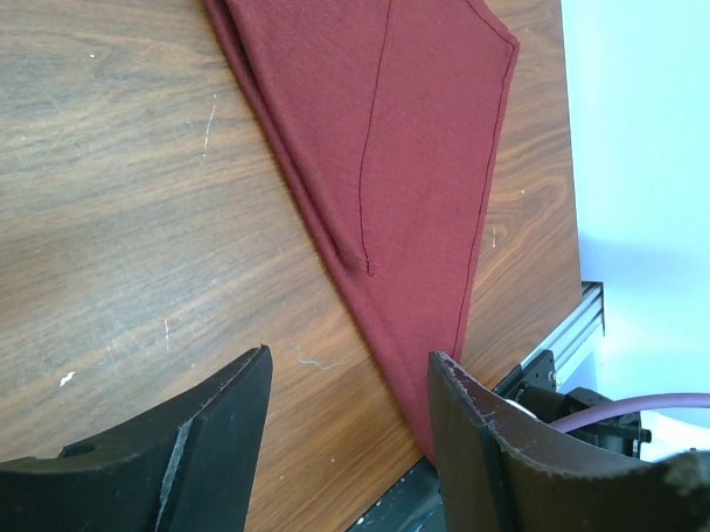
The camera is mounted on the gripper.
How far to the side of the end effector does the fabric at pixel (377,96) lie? The side-to-side move that centers the gripper on the fabric at pixel (377,96) is 0.014 m to the right.
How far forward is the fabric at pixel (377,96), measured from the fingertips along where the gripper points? The approach-axis offset between the TCP and the fabric at pixel (377,96) is 0.280 m.
